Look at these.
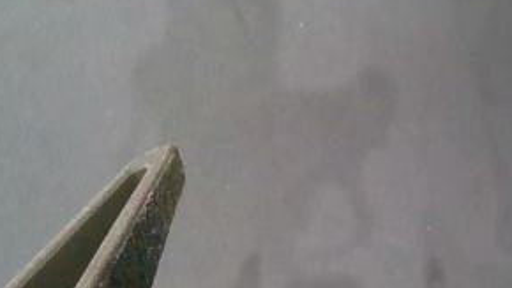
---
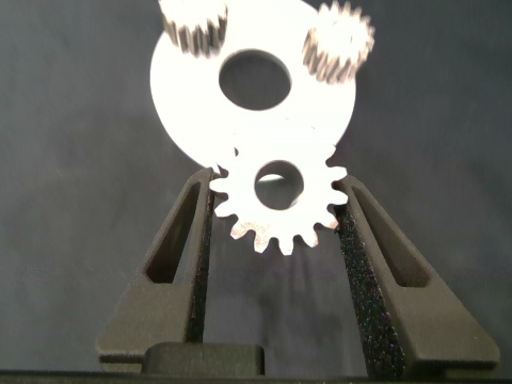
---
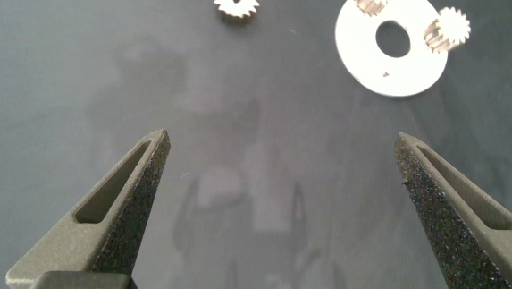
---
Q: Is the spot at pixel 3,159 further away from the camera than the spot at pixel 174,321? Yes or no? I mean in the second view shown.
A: yes
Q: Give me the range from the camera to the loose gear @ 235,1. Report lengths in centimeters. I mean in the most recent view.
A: 31.5 centimetres
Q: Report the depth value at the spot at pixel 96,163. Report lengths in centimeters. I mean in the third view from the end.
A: 35.5 centimetres
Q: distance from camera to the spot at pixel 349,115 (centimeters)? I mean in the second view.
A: 24.0 centimetres
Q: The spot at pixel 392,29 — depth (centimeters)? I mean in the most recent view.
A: 35.1 centimetres
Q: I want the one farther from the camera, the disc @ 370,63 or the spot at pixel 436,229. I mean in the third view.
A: the disc @ 370,63
